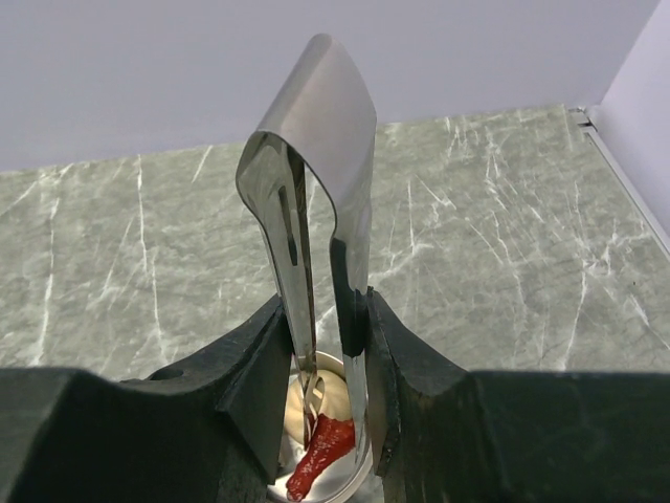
Is the distance from the camera to the pale ball at [333, 397] greater than the distance to the surface at [574, 55]?
No.
Is the distance from the camera to the round tin at [357, 478] greater than the distance to the surface at [535, 36]?
No.
Is the distance from the camera to the surface at [324, 272] greater than the distance to the surface at [94, 166]?
No.
Taking depth into account, what's the distance between the round tin at [357, 478] and the pale ball at [333, 397] in cm?
5.7
What's the range from the camera to the surface at [418, 236] in cm?
44.4
